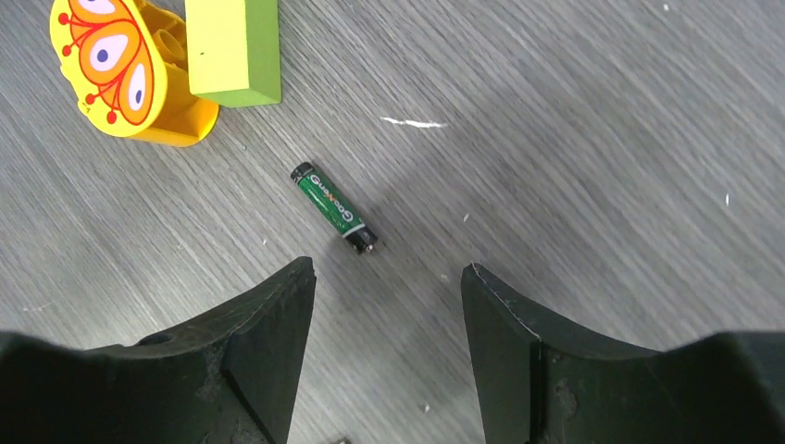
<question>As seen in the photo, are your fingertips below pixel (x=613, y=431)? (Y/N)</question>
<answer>N.</answer>
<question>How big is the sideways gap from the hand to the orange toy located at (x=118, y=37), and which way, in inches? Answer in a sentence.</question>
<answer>The horizontal offset in the image from the tool tip to the orange toy located at (x=118, y=37) is 3.9 inches to the left.</answer>
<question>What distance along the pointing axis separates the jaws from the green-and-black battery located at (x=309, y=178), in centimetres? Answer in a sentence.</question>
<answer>Along the tool axis, the green-and-black battery located at (x=309, y=178) sits beyond the tool tip by 3.2 centimetres.</answer>
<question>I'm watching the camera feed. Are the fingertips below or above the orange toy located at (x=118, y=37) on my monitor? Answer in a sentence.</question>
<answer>The fingertips appear below the orange toy located at (x=118, y=37) in the 2D image.</answer>
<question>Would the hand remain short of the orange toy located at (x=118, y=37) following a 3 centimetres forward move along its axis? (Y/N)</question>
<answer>Y</answer>
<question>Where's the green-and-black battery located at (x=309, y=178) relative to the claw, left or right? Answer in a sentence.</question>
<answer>In the photo, the green-and-black battery located at (x=309, y=178) is found to the left of the gripper.</answer>
